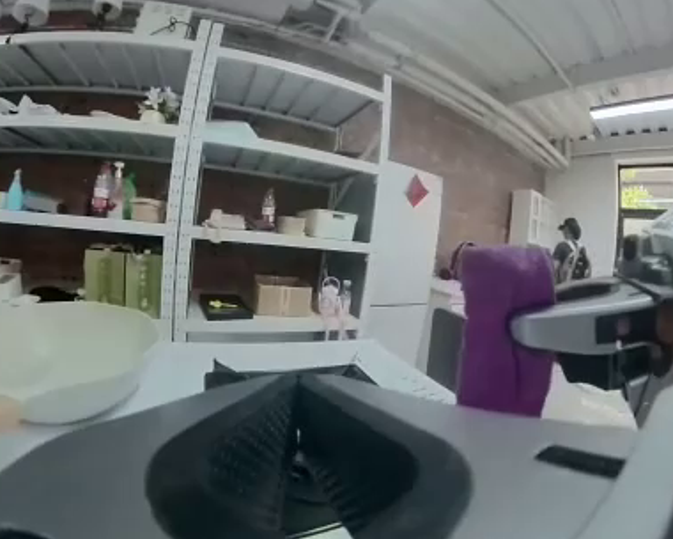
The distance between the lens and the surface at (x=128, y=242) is 134 cm.
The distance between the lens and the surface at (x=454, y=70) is 231 cm.
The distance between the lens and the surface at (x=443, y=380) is 113 cm.
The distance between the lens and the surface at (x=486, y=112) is 240 cm.
